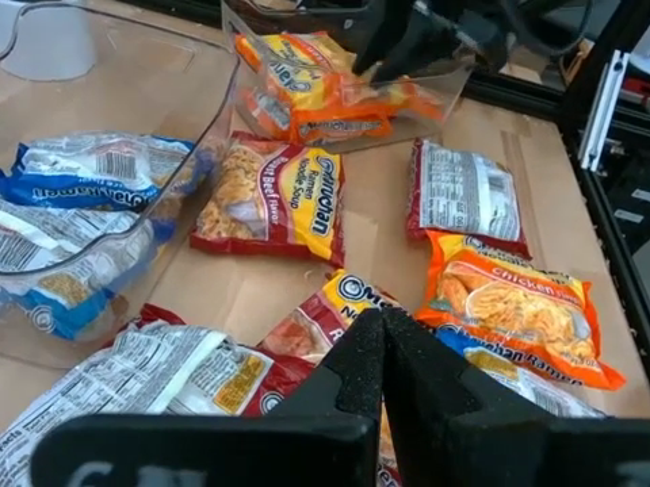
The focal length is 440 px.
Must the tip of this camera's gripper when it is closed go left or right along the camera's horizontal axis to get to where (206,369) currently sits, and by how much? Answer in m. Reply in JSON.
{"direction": "left", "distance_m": 0.080}

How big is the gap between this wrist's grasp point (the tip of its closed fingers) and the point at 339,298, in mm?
196

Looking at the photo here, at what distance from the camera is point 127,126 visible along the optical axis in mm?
437

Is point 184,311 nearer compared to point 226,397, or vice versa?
point 226,397

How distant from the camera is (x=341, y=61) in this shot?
1.457 ft

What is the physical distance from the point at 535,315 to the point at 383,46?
28.6cm

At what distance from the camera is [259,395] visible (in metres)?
0.25

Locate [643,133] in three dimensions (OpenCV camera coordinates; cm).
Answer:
(46.0, -15.9, 61.5)

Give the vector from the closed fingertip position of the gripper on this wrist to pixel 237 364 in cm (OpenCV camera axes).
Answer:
(-6.4, 5.1, 14.8)

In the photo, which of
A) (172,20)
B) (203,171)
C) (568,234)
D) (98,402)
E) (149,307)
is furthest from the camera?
(172,20)

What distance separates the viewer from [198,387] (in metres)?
0.24

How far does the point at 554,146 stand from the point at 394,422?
0.60 meters

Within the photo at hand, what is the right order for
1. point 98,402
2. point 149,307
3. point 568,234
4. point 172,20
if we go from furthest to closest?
1. point 172,20
2. point 568,234
3. point 149,307
4. point 98,402

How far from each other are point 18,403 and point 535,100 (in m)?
0.68

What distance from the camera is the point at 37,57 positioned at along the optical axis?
17.47 inches

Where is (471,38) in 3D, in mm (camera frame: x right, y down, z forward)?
(122, -171, 361)

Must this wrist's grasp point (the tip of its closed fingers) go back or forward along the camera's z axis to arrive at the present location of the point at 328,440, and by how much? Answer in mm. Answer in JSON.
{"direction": "back", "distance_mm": 74}

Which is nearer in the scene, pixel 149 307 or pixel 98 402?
pixel 98 402

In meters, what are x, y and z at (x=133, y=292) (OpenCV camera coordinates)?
(-0.125, 0.032, 0.289)

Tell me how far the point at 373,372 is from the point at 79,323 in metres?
0.24

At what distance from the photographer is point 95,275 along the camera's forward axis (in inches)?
10.51

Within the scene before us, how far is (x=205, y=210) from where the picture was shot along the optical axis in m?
0.33

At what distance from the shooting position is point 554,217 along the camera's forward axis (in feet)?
1.54

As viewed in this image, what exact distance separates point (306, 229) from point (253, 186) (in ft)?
0.19

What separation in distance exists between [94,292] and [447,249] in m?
0.26

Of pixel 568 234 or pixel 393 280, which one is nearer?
pixel 393 280

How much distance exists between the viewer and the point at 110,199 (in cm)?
30.4
